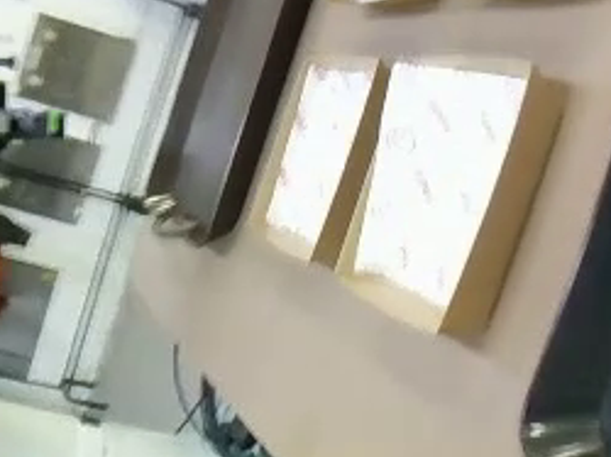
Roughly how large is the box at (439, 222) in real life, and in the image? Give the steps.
Actual size ~ 15.1 cm
Endpoints: (411, 323), (484, 62)
Apparent size = sqrt((484 - 411)**2 + (323 - 62)**2) = 271 px
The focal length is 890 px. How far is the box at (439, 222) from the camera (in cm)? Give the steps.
Distance = focal length * actual size / apparent size = 890 * 15.1 / 271 = 49.6 cm
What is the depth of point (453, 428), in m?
0.455
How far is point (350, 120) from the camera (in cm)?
58.5
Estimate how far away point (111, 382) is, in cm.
428.2
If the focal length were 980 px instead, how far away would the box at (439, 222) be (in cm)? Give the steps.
Distance = focal length * actual size / apparent size = 980 * 15.1 / 271 = 54.6 cm
